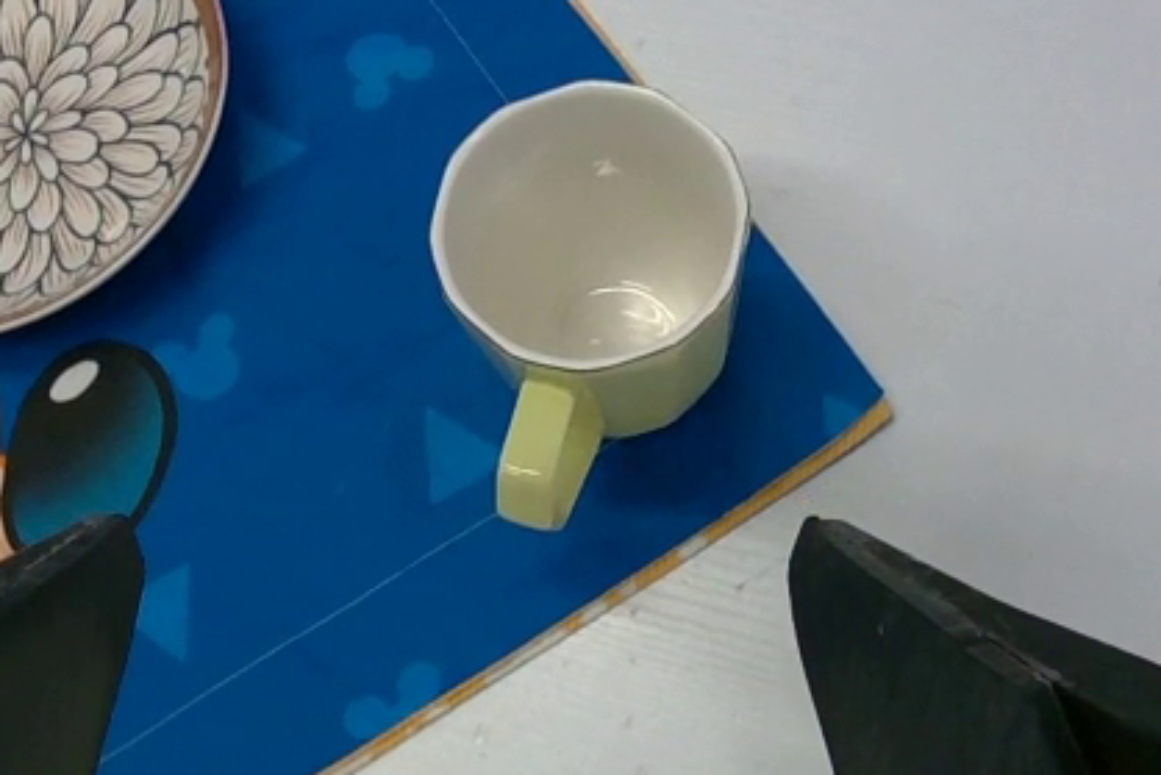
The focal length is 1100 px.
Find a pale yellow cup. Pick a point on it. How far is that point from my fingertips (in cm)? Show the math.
Where the fingertips would meet: pixel (457, 538), depth ≈ 14.9 cm
Pale yellow cup: pixel (592, 209), depth ≈ 33.2 cm
Forward = object depth - fingertip depth = 33.2 - 14.9 = 18.3 cm
Right of the fingertips ≈ 4.1 cm
Down from the fingertips ≈ -7.4 cm
Straight-line distance = √(forward² + right² + down²) = √(18.3² + 4.1² + (-7.4)²) = 20.2 cm
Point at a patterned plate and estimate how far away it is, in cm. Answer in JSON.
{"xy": [1, 112], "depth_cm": 46.8}
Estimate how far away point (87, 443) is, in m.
0.416
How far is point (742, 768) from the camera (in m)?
0.339
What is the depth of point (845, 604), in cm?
12.5
